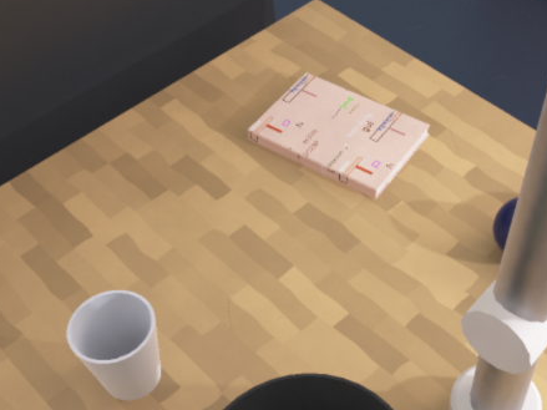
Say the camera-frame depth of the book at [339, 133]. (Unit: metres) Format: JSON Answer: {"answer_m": 0.953}
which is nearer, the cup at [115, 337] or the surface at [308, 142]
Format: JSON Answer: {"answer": "cup at [115, 337]"}
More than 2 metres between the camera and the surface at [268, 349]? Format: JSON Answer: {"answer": false}
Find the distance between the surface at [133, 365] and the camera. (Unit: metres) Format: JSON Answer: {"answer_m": 0.714}
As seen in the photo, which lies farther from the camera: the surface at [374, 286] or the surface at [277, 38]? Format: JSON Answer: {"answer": "surface at [277, 38]"}
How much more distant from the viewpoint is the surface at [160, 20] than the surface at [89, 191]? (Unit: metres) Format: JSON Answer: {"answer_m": 0.191}
